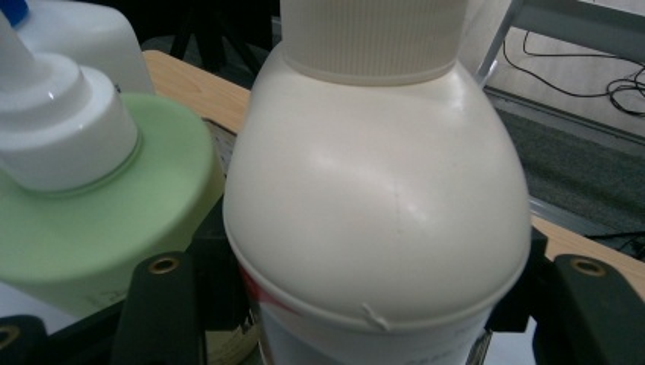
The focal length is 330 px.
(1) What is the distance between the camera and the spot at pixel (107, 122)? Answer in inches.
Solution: Approx. 4 in.
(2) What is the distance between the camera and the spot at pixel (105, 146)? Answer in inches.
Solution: Approx. 4 in.
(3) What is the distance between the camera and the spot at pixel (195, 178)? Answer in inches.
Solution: Approx. 4 in.
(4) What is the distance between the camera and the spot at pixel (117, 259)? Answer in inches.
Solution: Approx. 4 in.
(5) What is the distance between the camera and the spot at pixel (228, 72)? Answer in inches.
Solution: Approx. 59 in.
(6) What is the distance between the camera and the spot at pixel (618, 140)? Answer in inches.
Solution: Approx. 51 in.
